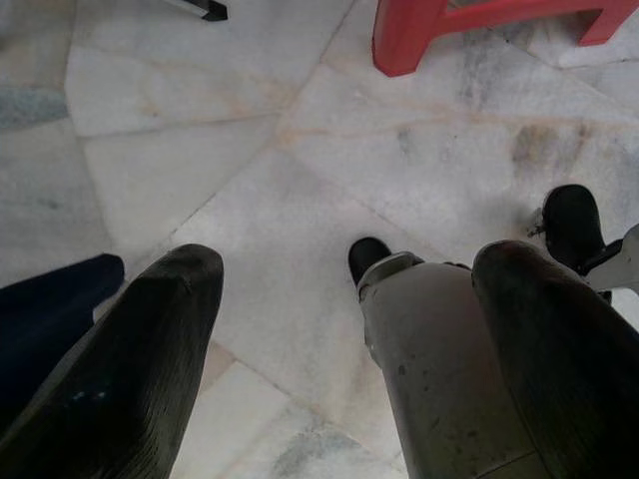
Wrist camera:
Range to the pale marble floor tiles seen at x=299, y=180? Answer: 61.6 centimeters
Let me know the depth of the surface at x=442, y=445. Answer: 9.8 centimeters
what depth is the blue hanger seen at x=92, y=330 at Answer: The camera can't see the blue hanger from here.
